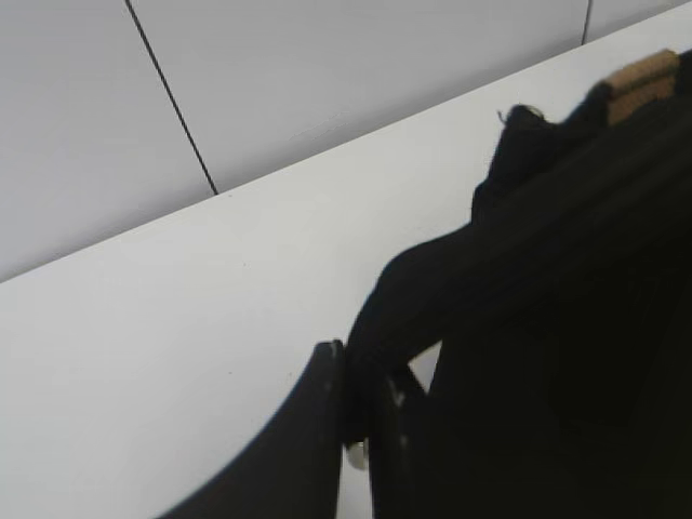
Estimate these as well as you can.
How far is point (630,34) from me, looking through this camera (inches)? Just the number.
24.8
